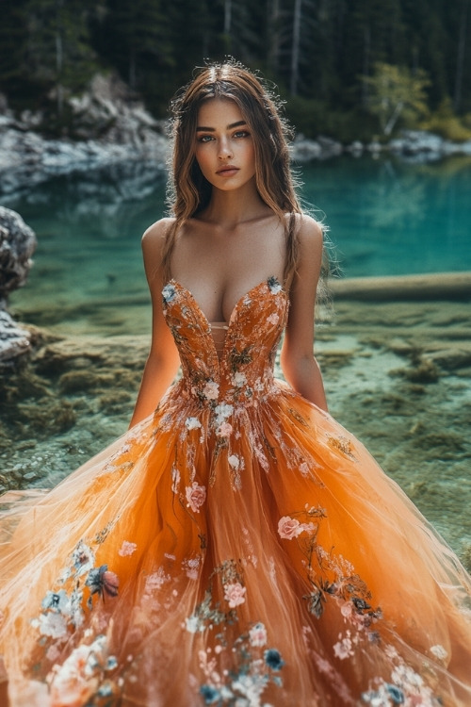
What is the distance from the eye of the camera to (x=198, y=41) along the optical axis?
31797 mm

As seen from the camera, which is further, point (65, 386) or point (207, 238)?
point (65, 386)

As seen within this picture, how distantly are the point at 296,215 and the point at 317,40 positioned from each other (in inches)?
1493

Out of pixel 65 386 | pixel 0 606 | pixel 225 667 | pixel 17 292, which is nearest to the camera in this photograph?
pixel 225 667

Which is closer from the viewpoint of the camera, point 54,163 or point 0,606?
point 0,606

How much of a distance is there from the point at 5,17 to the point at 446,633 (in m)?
27.6

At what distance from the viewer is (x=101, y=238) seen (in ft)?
33.6

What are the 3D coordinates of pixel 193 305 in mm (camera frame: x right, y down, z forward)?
(-132, -150, 2045)

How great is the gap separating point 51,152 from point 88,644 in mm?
21062

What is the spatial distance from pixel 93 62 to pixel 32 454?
26.1 m

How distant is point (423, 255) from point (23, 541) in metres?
8.55

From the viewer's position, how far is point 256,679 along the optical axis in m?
1.49

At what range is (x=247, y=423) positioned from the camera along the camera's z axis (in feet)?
6.64

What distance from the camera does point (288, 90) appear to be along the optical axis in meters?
34.8

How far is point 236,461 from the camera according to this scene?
193 centimetres

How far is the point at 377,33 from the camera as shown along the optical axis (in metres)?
36.9

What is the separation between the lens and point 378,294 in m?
6.63

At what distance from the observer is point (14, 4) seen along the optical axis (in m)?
24.7

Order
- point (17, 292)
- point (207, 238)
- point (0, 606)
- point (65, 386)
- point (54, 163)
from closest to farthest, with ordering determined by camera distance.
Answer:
1. point (0, 606)
2. point (207, 238)
3. point (65, 386)
4. point (17, 292)
5. point (54, 163)

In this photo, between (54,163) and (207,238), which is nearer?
(207,238)

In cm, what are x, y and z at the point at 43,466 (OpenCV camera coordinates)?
(-92, 54, 311)

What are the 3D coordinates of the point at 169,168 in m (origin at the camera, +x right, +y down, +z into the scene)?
(-0.23, -0.65, 2.29)

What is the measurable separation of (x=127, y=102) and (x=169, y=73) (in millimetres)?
3986
